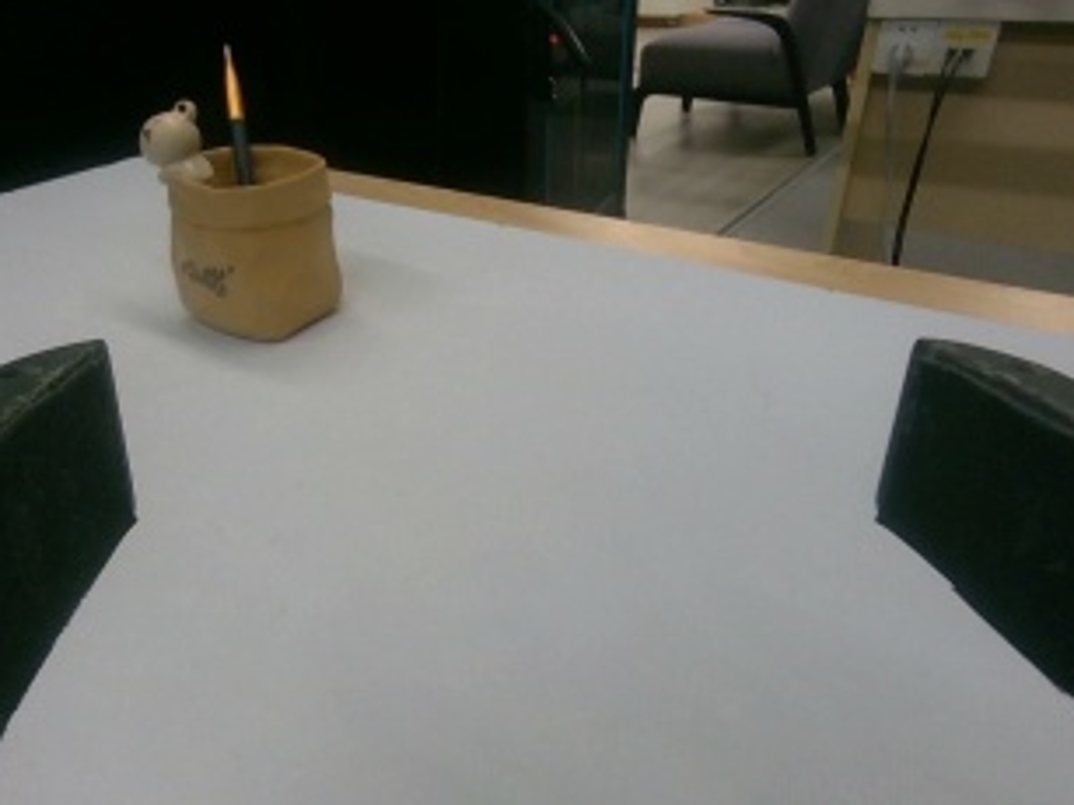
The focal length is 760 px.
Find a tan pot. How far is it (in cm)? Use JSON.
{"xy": [257, 278], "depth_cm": 35.2}
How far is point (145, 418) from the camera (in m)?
0.317
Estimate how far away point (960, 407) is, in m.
0.081
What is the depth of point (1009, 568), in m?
0.076
